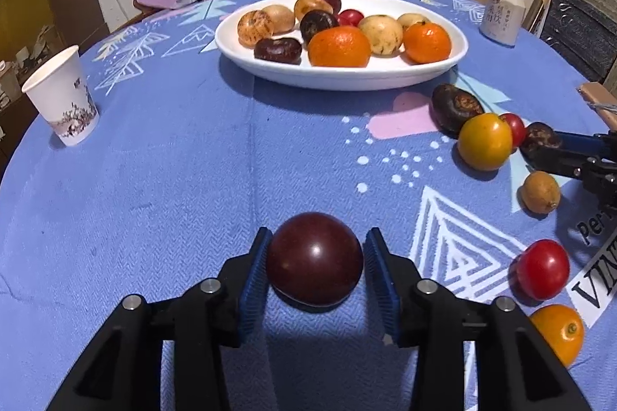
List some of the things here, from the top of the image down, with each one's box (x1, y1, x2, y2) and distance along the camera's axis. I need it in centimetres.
- beige round fruit: [262, 4, 296, 34]; 26.5 cm
- red cherry tomato: [337, 9, 364, 27]; 25.5 cm
- beige round fruit: [397, 13, 430, 31]; 24.9 cm
- beige round fruit: [358, 15, 404, 56]; 21.8 cm
- yellow-orange round fruit: [308, 26, 372, 68]; 17.5 cm
- yellow-orange round fruit: [457, 113, 513, 172]; 13.9 cm
- red cherry tomato: [500, 113, 527, 149]; 15.6 cm
- beige round fruit: [519, 171, 561, 215]; 12.3 cm

